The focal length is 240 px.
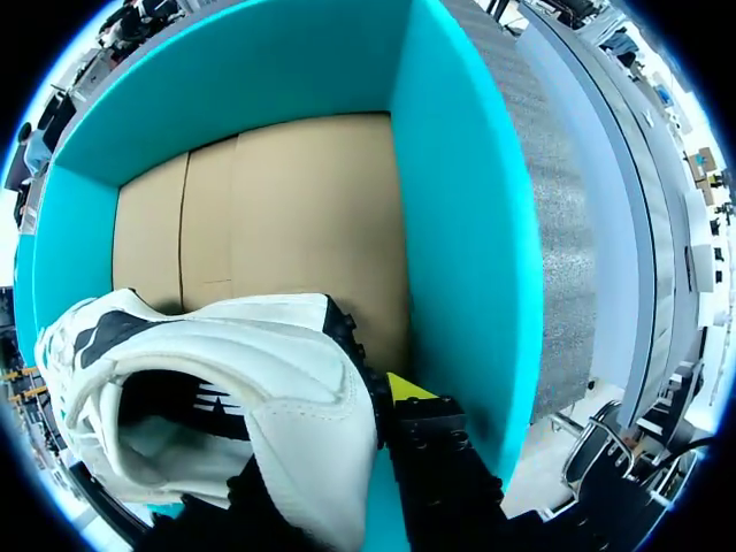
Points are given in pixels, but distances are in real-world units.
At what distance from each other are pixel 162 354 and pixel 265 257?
126 millimetres

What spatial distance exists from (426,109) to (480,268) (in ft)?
0.286

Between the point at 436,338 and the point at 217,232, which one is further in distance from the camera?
the point at 217,232

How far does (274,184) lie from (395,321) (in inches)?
5.87

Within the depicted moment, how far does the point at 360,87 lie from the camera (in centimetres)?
14.8

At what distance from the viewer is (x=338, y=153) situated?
0.182 meters

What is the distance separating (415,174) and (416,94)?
0.051 metres

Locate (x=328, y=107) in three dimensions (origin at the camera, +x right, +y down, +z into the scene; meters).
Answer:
(-0.033, -0.152, 0.170)

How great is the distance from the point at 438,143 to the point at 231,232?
17.2cm

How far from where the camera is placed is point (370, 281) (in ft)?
0.602

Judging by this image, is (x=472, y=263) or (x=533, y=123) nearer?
(x=472, y=263)

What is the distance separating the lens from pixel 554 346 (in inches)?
7.82

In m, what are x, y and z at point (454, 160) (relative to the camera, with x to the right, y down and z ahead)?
(0.035, -0.048, 0.082)

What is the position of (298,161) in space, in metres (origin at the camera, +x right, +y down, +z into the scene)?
(-0.057, -0.101, 0.182)

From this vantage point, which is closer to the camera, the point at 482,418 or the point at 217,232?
the point at 482,418

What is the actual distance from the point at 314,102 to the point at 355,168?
0.235 ft

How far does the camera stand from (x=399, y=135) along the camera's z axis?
164 millimetres

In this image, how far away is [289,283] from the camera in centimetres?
18.2

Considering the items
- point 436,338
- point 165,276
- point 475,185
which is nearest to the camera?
point 475,185

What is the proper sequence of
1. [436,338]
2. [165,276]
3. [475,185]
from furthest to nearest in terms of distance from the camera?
[165,276] > [436,338] > [475,185]

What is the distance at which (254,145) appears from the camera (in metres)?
0.180

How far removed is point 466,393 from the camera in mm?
89

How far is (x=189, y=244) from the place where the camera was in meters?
0.180
